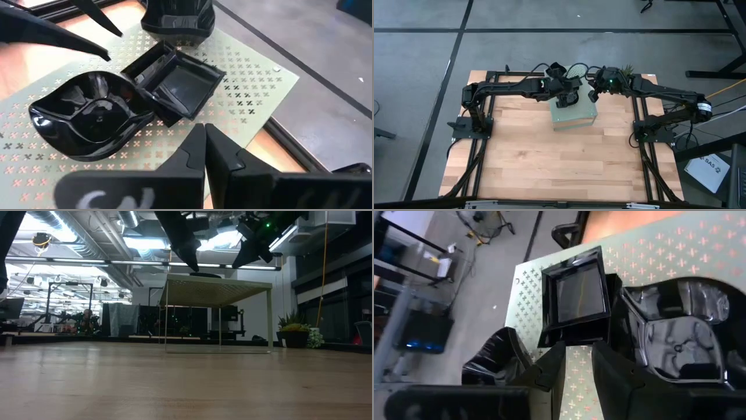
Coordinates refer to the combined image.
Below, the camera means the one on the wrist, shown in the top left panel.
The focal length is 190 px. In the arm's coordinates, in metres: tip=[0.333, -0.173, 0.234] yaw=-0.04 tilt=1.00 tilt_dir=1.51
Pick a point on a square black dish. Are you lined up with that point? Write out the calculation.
Square black dish: at (175, 87)
Going straight down, the gripper lands at: (194, 175)
Offset right in the image ≈ -0.020 m
Offset up in the image ≈ 0.083 m
Image right, in the arm's axes = (cos(yaw), sin(yaw)) = (cos(-0.04), sin(-0.04)) = (0.999, -0.040)
Image up, in the arm's axes = (-sin(yaw), cos(yaw)) = (0.040, 0.999)
Move = offset right × image right + offset up × image up = -0.020 × (0.999, -0.040) + 0.083 × (0.040, 0.999) = (-0.017, 0.084) m
Goal = tip + move = (0.333, -0.173) + (-0.017, 0.084) = (0.316, -0.089) m
Length of the move = √((-0.017)² + 0.084²) = 0.086 m
Lined up (within 0.02 m)? 0.086 ≥ 0.02, so no
